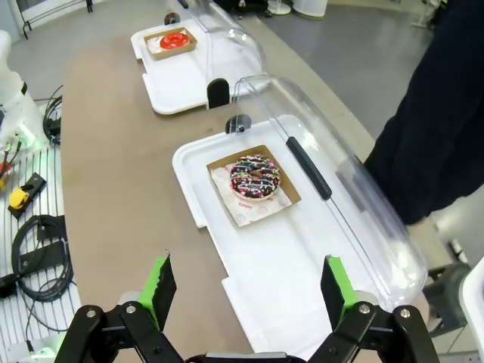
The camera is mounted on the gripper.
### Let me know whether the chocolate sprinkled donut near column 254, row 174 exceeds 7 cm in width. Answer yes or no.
yes

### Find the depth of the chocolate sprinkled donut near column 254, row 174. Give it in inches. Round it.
about 20 in

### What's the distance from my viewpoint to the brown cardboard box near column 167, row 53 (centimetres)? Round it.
about 72 cm

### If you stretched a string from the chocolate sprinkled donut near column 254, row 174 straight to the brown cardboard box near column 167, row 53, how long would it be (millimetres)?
about 489 mm

